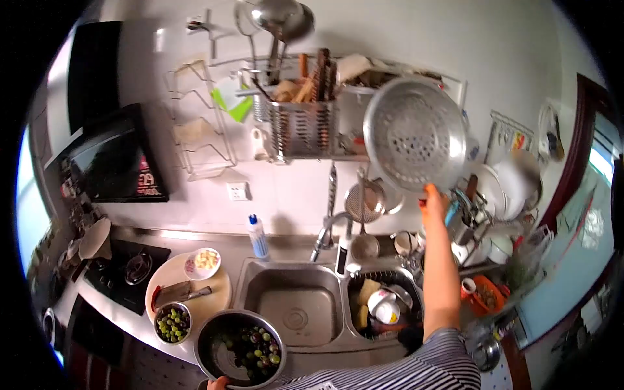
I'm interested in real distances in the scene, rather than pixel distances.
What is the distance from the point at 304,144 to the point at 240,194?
41.9cm

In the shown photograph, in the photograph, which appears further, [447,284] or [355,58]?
[355,58]

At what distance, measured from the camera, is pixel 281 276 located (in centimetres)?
85.6

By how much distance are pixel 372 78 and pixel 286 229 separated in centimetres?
69.9

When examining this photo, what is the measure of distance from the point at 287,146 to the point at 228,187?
15.33 inches

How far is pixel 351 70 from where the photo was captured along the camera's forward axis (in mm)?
381

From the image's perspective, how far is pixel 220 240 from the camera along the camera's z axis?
810 mm

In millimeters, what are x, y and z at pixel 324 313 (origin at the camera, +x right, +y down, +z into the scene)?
(12, 576, 935)

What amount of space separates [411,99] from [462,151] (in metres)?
0.19

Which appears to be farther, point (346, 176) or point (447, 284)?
point (346, 176)

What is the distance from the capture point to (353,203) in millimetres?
628

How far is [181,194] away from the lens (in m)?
0.72

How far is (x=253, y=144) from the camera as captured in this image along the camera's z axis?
25.19 inches

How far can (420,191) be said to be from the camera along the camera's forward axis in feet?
1.49

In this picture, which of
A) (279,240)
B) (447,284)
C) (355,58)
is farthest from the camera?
(279,240)

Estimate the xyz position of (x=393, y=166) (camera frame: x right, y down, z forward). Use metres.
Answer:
(0.167, -0.087, 0.446)

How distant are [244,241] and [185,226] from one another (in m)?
0.32

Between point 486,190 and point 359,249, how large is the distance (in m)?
0.61

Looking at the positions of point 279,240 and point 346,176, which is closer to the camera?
point 346,176

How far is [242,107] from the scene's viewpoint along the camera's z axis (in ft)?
1.80

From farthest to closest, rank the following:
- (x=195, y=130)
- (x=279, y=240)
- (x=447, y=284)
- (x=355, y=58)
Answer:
(x=279, y=240), (x=195, y=130), (x=355, y=58), (x=447, y=284)

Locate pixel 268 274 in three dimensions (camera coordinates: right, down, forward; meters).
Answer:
(-0.239, 0.320, 0.833)

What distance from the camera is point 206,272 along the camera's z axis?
68.6cm
